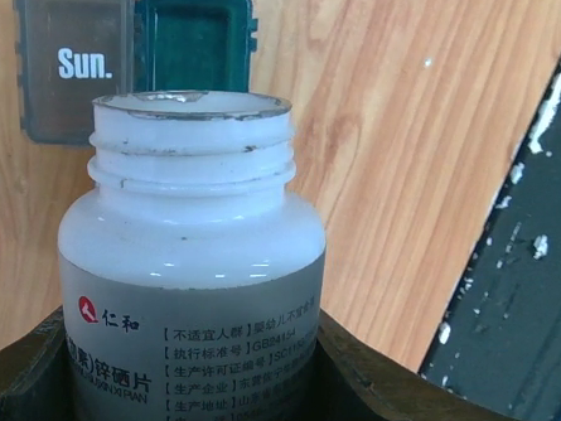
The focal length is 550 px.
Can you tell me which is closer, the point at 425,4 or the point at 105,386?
the point at 105,386

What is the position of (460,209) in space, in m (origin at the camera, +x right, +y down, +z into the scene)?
(0.057, 0.000, 0.187)

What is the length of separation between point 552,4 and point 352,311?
0.363 ft

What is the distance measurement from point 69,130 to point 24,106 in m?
0.01

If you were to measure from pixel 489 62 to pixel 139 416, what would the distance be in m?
0.15

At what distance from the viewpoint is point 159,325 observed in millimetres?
83

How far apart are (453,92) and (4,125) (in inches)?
5.27

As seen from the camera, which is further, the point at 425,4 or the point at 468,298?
the point at 468,298

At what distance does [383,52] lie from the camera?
0.17 metres

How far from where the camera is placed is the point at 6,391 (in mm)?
75

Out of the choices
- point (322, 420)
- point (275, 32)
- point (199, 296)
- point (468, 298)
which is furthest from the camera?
point (468, 298)

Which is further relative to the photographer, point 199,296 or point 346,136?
point 346,136

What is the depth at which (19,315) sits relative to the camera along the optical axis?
16.2 cm

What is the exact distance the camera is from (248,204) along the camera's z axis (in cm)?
8.7

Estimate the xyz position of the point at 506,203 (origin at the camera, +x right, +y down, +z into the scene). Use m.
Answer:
(0.073, -0.002, 0.191)

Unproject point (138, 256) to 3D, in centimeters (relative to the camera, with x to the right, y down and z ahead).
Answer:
(-2.2, 0.7, 8.2)

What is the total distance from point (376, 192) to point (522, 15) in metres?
0.07

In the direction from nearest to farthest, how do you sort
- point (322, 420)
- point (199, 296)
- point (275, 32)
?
point (199, 296)
point (322, 420)
point (275, 32)

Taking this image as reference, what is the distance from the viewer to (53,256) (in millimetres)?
160

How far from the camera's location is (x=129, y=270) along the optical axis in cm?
8.1

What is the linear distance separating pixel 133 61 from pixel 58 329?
6.7 cm

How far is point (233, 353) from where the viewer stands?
0.09 meters

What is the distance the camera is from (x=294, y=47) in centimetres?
16.2
